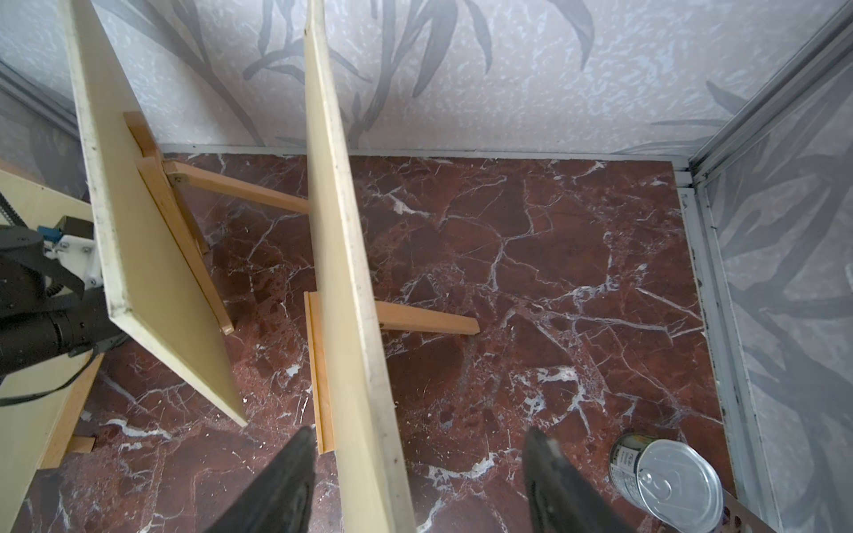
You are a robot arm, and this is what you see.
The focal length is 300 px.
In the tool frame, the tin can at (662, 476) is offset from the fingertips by 0.25 meters to the right, 0.22 meters down and 0.12 meters forward.
